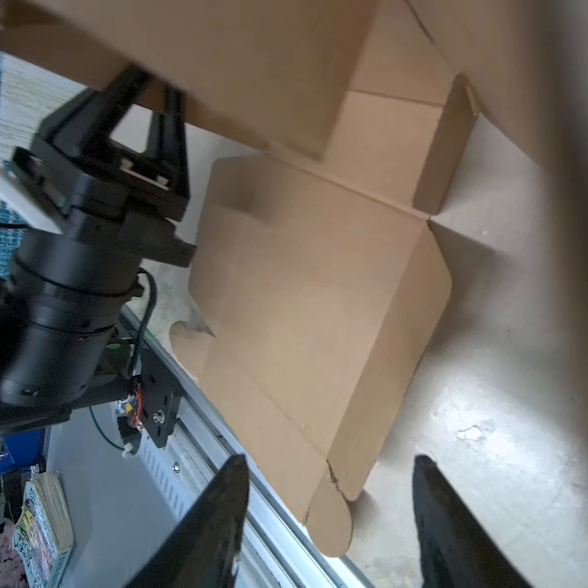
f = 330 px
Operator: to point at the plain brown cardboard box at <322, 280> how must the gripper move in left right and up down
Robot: Left by 0.5 centimetres, up by 0.1 centimetres
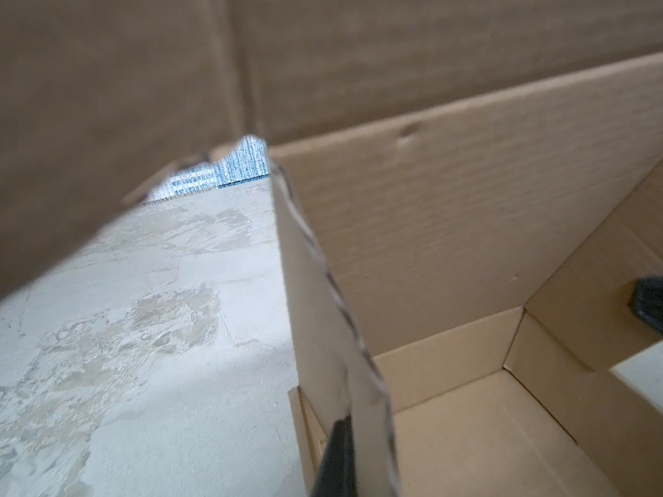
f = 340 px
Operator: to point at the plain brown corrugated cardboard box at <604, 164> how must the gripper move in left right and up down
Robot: Right by 7.6 centimetres, up by 6.3 centimetres
